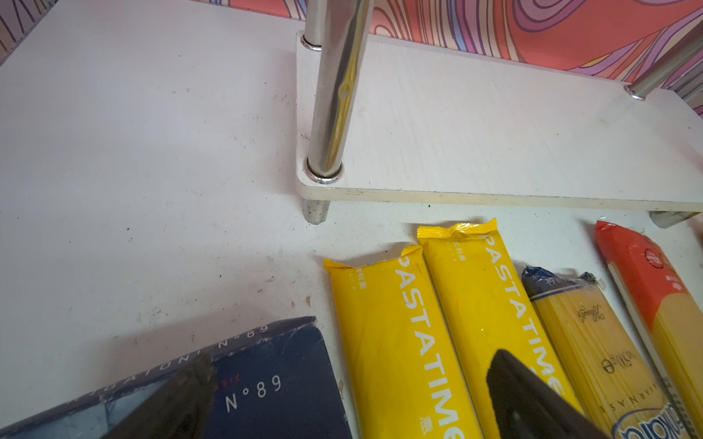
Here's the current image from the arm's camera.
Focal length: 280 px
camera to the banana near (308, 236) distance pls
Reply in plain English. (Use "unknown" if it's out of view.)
unknown

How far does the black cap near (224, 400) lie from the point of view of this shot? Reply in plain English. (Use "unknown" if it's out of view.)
unknown

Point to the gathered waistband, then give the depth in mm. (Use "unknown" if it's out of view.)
unknown

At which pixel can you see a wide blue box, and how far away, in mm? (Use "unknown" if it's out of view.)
(271, 397), 140mm

